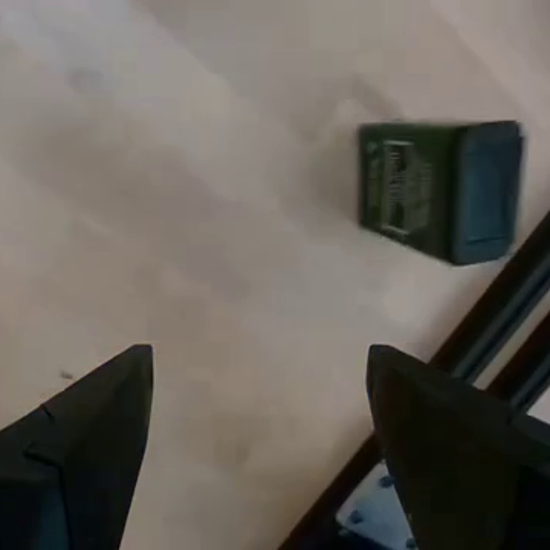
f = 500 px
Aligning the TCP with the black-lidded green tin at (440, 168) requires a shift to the right.
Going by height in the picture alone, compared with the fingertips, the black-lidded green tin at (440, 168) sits higher.
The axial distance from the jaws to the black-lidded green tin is 11.2 cm.
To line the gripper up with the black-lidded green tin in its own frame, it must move 2.6 cm up.
